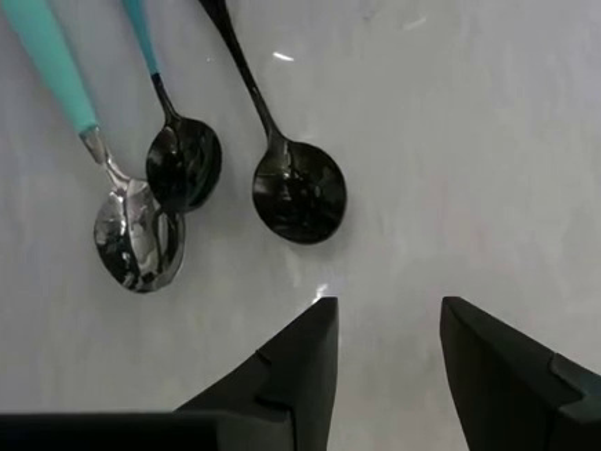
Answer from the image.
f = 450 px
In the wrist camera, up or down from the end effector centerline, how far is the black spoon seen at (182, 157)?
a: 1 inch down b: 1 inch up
b
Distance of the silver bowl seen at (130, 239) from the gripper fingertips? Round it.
5 inches
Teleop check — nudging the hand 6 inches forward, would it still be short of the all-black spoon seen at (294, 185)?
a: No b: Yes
a
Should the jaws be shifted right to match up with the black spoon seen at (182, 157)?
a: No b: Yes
a
